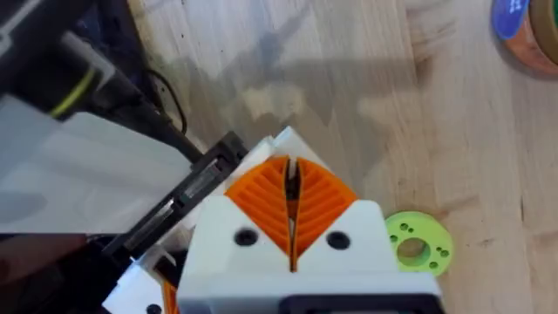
Which has the lower depth value, the short black bar seen at (174, 209) or the bucket seen at (523, 25)?
[A] the bucket [B] the short black bar
[B]

Which has the lower depth value, the spot at (25, 175) or the spot at (214, 204)?
[A] the spot at (214, 204) [B] the spot at (25, 175)
[B]

Which has the lower depth value, the spot at (44, 142) or the spot at (383, 179)?
[A] the spot at (383, 179) [B] the spot at (44, 142)
[B]

The spot at (376, 48) is how far from the camera?
[A] 9 inches [B] 13 inches
[B]

camera to the spot at (506, 215) distance pls
[A] 7 inches [B] 31 inches [C] 15 inches [D] 3 inches
[C]

